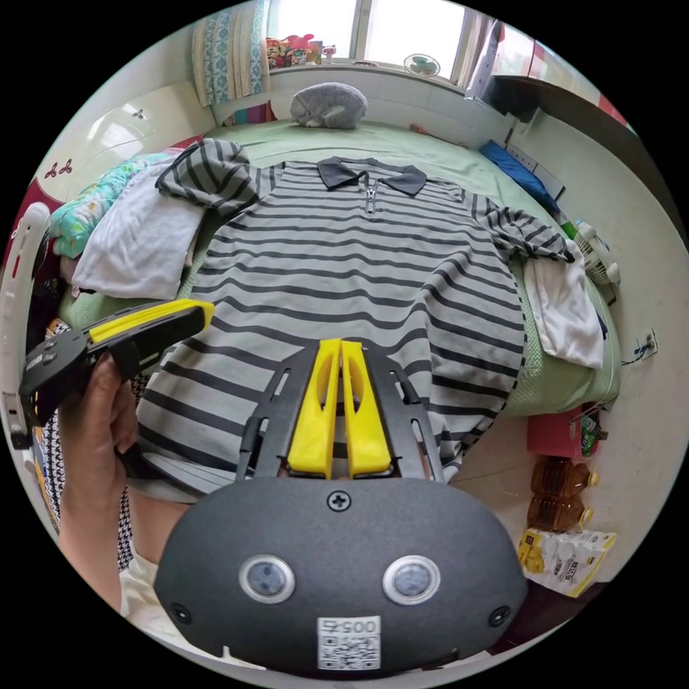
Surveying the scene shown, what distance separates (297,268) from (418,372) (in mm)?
210

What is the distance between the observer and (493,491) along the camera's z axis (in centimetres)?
53.4

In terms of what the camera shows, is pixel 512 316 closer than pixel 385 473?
No

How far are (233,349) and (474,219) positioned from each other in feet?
1.561

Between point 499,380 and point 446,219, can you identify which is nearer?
point 499,380

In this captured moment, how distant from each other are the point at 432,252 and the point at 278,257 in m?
0.235

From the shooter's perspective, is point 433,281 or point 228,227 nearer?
point 433,281

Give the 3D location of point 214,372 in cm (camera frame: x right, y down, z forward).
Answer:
(-14.2, 2.4, 18.7)

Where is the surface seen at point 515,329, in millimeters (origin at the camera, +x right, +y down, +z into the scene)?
(243, -29, 227)

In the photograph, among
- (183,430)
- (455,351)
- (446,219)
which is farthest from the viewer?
(446,219)

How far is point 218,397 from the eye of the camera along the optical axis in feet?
0.579

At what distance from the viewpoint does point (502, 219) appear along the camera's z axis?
29.4 centimetres

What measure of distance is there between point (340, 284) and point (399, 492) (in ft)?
0.799

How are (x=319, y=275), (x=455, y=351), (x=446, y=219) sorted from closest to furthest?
(x=455, y=351) < (x=319, y=275) < (x=446, y=219)

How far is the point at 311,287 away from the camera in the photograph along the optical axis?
0.828ft

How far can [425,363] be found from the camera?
20.2 cm

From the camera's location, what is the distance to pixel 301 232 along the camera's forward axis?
286mm

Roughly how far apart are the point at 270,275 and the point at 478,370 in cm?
30.4

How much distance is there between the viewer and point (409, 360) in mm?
206

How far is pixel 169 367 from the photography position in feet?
0.560

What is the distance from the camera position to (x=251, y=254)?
269 millimetres

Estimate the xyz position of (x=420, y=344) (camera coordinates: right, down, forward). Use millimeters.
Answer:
(79, -6, 207)

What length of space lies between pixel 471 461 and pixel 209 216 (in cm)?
102.0
